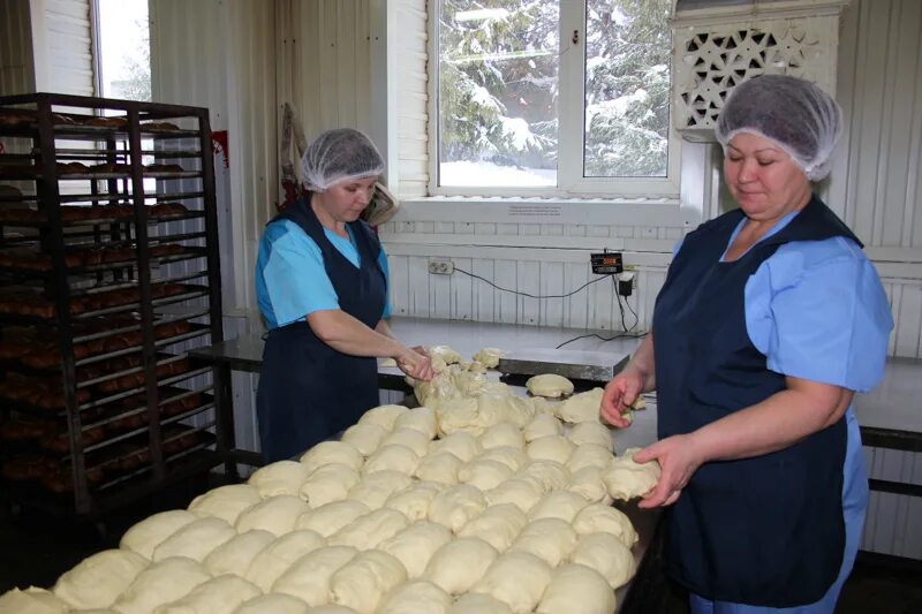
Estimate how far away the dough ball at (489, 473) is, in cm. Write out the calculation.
Edges: (458, 478), (512, 471)
Real size ~ 12.7 cm
Size in the image = sqrt((512 - 458)**2 + (478 - 471)**2) = 54 px
Focal length ~ 740 px
Depth = focal length * real size / size in the image = 740 * 12.7 / 54 = 174.0 cm
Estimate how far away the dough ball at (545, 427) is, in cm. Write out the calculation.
Edges: (522, 431), (561, 421)
Real size ~ 10.9 cm
Size in the image = sqrt((561 - 522)**2 + (431 - 421)**2) = 40 px
Depth = focal length * real size / size in the image = 740 * 10.9 / 40 = 201.7 cm
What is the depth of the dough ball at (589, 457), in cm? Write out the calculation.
Edges: (565, 463), (613, 457)
Real size ~ 11.9 cm
Size in the image = sqrt((613 - 565)**2 + (463 - 457)**2) = 48 px
Depth = focal length * real size / size in the image = 740 * 11.9 / 48 = 183.5 cm
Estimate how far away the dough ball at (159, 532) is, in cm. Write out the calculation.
Edges: (119, 546), (199, 517)
Real size ~ 17.0 cm
Size in the image = sqrt((199 - 119)**2 + (546 - 517)**2) = 85 px
Depth = focal length * real size / size in the image = 740 * 17.0 / 85 = 148.0 cm
